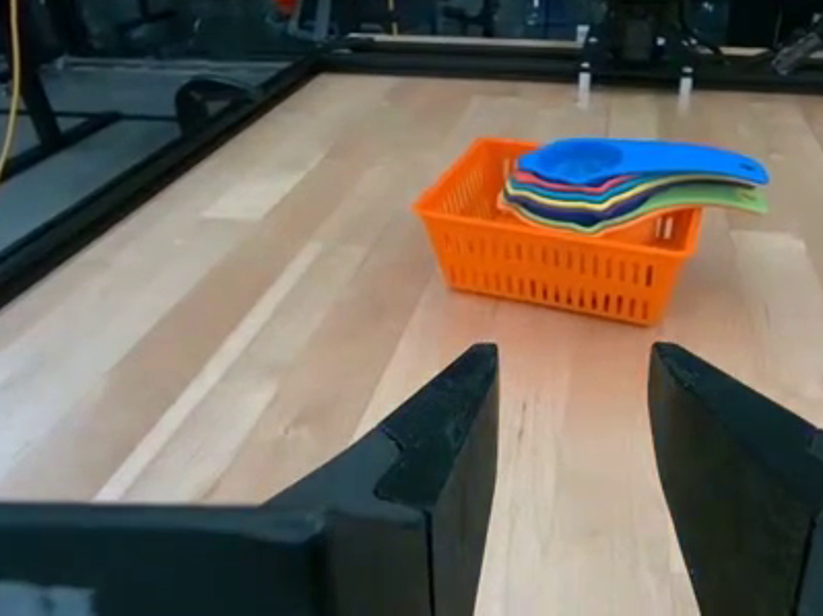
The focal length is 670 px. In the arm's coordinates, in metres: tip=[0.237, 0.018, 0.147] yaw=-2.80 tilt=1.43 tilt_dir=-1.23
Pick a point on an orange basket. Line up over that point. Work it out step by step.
Orange basket: pixel (607, 277)
Spot straight below the gripper: below the image
Gap right in the image ~ 0.042 m
Gap up in the image ~ 0.216 m
Image right, in the arm's axes = (cos(yaw), sin(yaw)) = (cos(-2.80), sin(-2.80)) = (-0.942, -0.335)
Image up, in the arm's axes = (-sin(yaw), cos(yaw)) = (0.335, -0.942)
Move = gap right * image right + gap up * image up = 0.042 * (-0.942, -0.335) + 0.216 * (0.335, -0.942) = (0.033, -0.218) m
Target = tip + move = (0.237, 0.018) + (0.033, -0.218) = (0.270, -0.200) m
Length of the move = sqrt(0.033**2 + (-0.218)**2) = 0.220 m
Lined up before the move (within 0.02 m)? 0.220 >= 0.02, so no
